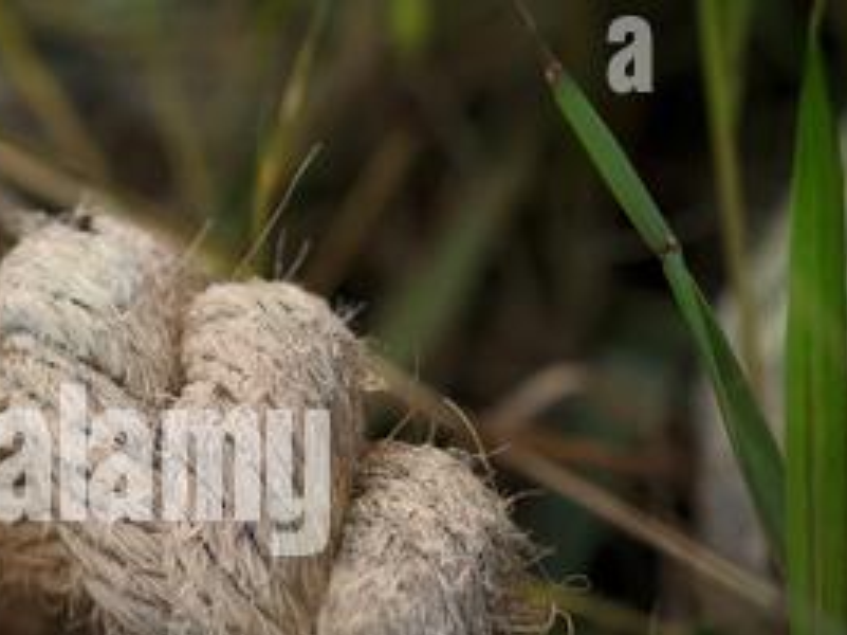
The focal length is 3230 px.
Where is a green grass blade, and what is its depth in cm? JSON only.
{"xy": [693, 306], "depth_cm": 38.2}
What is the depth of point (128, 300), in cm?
39.4
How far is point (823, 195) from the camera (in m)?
0.382
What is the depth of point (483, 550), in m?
0.374
